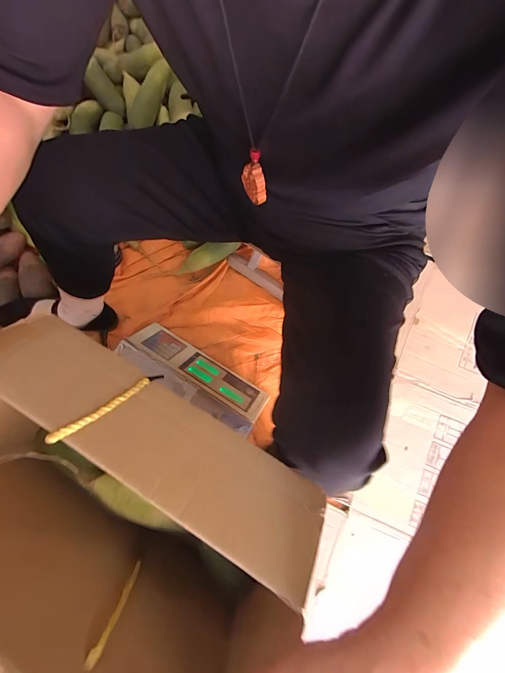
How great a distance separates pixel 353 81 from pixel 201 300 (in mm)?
621

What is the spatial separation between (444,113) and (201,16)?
169mm

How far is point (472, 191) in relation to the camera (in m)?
0.699

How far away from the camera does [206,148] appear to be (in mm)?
452

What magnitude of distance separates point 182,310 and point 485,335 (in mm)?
649

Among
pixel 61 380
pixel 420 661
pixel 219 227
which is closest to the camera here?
pixel 420 661

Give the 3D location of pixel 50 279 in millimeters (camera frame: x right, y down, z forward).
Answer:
(-495, -139, 732)

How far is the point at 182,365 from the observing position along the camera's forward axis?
66.8 centimetres

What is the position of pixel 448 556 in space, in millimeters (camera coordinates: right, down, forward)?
(106, 119, 162)

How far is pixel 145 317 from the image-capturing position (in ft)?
2.454

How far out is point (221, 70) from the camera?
0.221 m

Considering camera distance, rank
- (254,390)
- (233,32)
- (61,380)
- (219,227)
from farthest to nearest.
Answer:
1. (254,390)
2. (219,227)
3. (61,380)
4. (233,32)

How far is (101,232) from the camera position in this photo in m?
0.456

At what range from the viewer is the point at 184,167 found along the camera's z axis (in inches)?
17.31

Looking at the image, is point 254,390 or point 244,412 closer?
point 244,412

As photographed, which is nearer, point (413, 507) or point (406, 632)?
point (406, 632)

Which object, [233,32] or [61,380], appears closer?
[233,32]

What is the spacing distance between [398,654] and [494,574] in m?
0.064

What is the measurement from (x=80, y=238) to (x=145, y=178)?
133 mm

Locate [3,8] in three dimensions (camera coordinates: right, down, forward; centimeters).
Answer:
(-17.3, -22.9, 20.9)

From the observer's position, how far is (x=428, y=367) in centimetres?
71.5

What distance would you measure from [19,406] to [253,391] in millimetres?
485

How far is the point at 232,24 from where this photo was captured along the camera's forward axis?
7.23 inches
